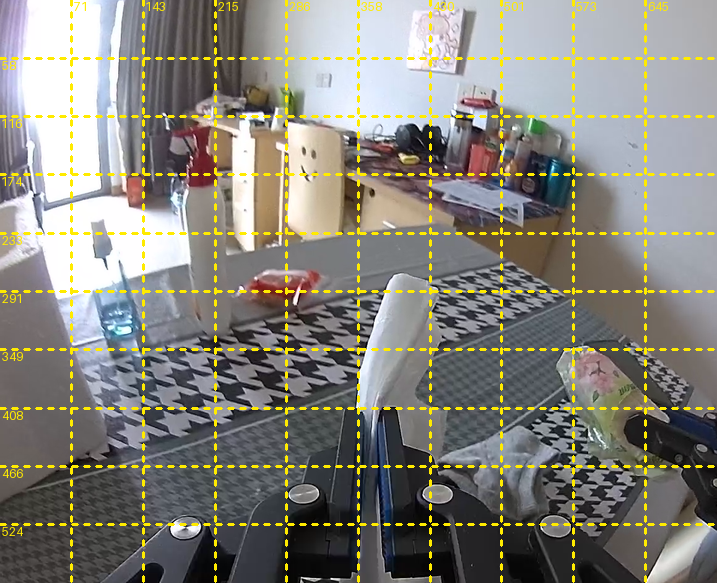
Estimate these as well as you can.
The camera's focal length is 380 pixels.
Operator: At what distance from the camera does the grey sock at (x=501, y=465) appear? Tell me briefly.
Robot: Roughly 23.2 cm.
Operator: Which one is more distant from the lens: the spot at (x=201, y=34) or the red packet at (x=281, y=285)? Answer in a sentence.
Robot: The spot at (x=201, y=34) is the farther one.
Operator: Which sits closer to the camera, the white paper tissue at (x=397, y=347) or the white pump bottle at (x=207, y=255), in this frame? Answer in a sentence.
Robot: I'd say the white paper tissue.
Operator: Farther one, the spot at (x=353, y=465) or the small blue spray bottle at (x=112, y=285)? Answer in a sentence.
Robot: The small blue spray bottle at (x=112, y=285), it's more distant.
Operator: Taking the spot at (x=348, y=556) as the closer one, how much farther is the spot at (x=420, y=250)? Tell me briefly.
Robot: by 53.7 cm
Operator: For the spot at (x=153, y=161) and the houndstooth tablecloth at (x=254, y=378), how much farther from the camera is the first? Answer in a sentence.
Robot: My estimate is 240.0 cm.
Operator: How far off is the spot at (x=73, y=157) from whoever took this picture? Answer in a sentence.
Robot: I'd estimate 270.1 cm.
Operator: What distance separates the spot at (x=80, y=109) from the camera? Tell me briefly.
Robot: About 253.0 cm from the camera.
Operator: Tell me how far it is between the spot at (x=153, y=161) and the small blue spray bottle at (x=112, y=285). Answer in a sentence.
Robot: I get 301.4 cm.
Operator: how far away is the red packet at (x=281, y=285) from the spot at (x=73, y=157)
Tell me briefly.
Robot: Just about 369.8 cm.
